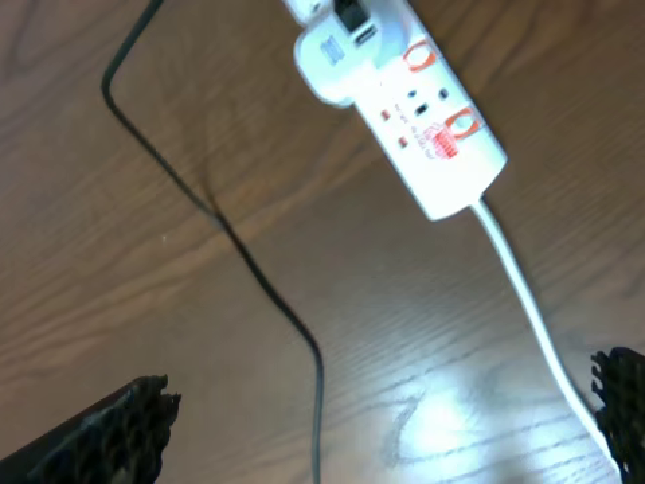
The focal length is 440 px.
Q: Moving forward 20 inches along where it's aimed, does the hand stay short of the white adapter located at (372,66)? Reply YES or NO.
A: NO.
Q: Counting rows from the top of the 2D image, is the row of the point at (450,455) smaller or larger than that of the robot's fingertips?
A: Larger.
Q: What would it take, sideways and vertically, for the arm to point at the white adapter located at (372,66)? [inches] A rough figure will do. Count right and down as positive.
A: [+0, -2]
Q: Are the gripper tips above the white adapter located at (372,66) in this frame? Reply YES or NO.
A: NO.
